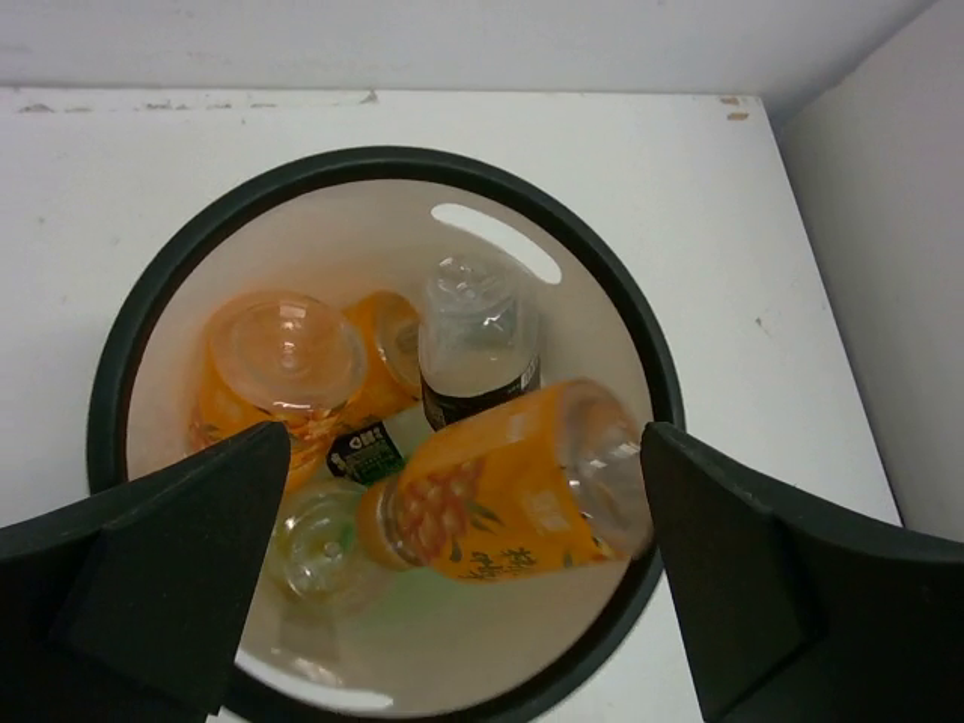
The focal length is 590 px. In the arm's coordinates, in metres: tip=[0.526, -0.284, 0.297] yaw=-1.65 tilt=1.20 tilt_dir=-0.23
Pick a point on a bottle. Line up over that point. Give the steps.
Bottle: at (479, 320)
Where the gripper would land: (334, 502)
Gap right in the image ≈ 0.035 m
Gap up in the image ≈ 0.066 m
Image right, in the arm's axes = (cos(yaw), sin(yaw)) = (cos(-1.65), sin(-1.65)) = (-0.079, -0.997)
Image up, in the arm's axes = (-sin(yaw), cos(yaw)) = (0.997, -0.079)
Move = gap right × image right + gap up × image up = 0.035 × (-0.079, -0.997) + 0.066 × (0.997, -0.079) = (0.063, -0.040) m
New position = tip + move = (0.526, -0.284) + (0.063, -0.040) = (0.589, -0.324) m
Length of the move = √(0.063² + (-0.040)²) = 0.075 m
Lined up to begin with (within 0.02 m)? 0.075 ≥ 0.02, so no
